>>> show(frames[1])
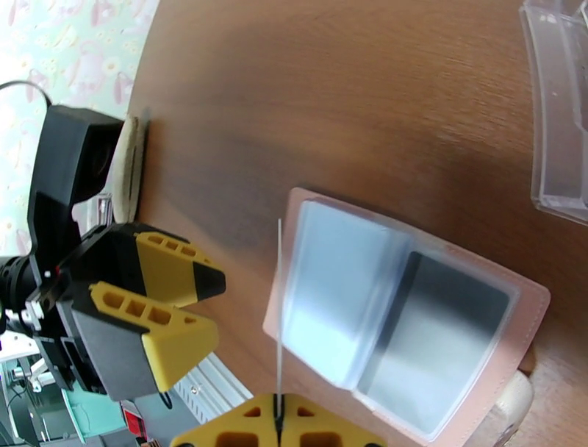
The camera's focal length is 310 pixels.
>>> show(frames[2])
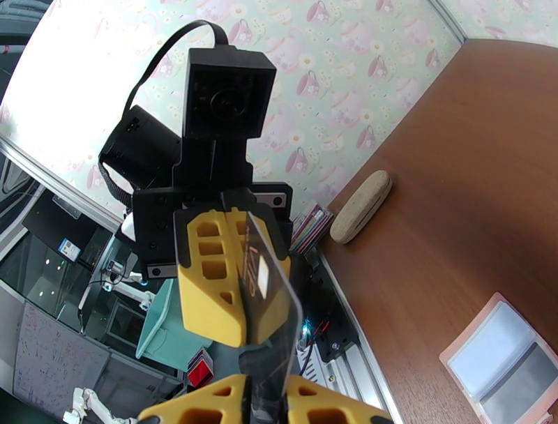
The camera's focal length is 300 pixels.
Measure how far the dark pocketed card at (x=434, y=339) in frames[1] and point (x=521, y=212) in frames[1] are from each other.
7.1 centimeters.

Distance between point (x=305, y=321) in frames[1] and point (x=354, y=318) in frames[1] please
3.7 centimeters.

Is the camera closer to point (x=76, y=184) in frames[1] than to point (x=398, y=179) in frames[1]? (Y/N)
Y.

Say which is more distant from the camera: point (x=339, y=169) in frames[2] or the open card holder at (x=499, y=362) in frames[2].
Point (x=339, y=169) in frames[2].

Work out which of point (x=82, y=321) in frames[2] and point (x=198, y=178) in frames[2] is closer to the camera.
Point (x=198, y=178) in frames[2].

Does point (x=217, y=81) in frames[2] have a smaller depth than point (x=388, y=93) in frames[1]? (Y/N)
Y.

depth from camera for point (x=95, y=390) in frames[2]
157.5 centimeters.

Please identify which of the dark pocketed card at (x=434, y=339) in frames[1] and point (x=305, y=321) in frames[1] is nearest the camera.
The dark pocketed card at (x=434, y=339) in frames[1].

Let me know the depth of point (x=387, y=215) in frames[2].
49.1 centimeters.

